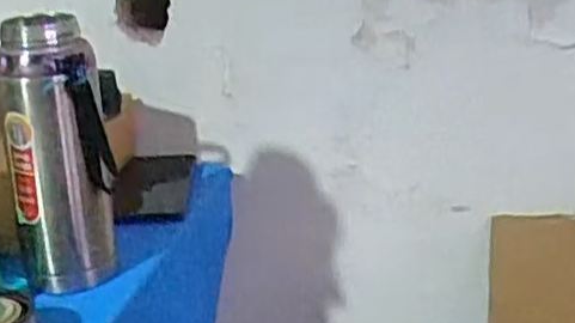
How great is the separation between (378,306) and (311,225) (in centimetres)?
13.4

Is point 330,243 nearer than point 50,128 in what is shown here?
No

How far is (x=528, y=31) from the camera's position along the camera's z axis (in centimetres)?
85.0

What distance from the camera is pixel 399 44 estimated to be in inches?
34.79

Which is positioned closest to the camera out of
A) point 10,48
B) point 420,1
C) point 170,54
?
point 10,48

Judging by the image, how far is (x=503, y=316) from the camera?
90.4 cm

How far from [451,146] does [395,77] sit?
0.310 feet

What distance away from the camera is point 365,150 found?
3.029ft

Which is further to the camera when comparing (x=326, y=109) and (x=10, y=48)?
(x=326, y=109)

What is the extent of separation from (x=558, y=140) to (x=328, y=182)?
0.807ft

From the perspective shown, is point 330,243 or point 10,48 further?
point 330,243

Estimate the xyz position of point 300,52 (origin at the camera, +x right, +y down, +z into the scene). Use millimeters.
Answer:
(14, -117, 907)

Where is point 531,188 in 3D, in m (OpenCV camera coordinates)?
(0.254, 0.028, 0.890)

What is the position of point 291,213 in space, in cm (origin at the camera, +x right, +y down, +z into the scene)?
(0.4, 5.8, 94.6)

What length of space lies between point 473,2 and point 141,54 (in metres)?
0.37

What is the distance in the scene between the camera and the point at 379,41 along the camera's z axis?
0.89 metres

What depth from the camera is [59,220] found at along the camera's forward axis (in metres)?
0.68

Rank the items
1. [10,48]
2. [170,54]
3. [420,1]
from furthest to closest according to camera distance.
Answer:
[170,54] > [420,1] > [10,48]

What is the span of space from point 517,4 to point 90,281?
48.8 centimetres

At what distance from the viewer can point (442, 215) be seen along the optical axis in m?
0.93

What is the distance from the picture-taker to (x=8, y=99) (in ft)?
2.11

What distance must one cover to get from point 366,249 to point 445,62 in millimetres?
229

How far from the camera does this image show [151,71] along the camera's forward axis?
0.95 metres
